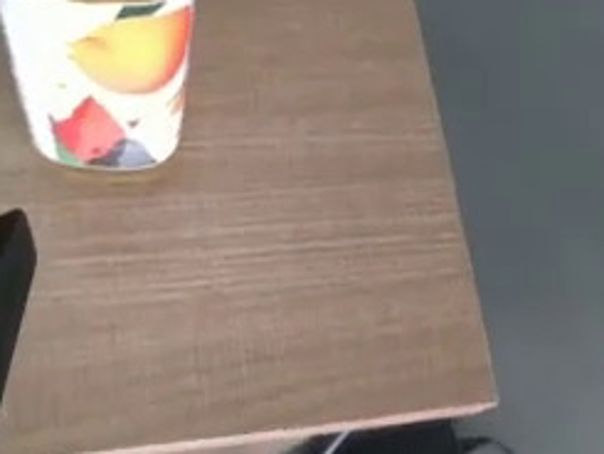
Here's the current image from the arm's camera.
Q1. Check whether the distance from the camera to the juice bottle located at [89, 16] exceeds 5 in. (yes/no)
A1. Yes

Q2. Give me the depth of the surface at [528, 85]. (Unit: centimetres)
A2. Around 142.7 cm

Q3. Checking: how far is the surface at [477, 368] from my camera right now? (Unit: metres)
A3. Around 0.346 m

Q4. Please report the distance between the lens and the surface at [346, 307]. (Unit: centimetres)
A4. Around 34.4 cm

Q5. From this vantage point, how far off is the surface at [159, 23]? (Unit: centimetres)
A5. Around 24.2 cm

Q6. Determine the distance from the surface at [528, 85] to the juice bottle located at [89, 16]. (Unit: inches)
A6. Around 50.9 in

